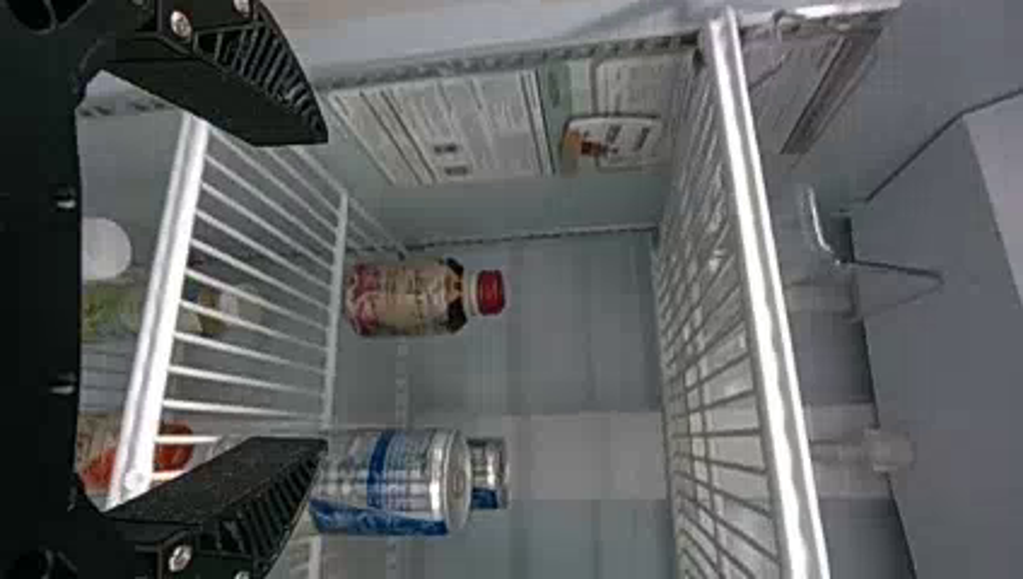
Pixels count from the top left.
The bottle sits 0.423 m from the camera.
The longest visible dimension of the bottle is 0.133 m.
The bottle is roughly 0.062 m across.
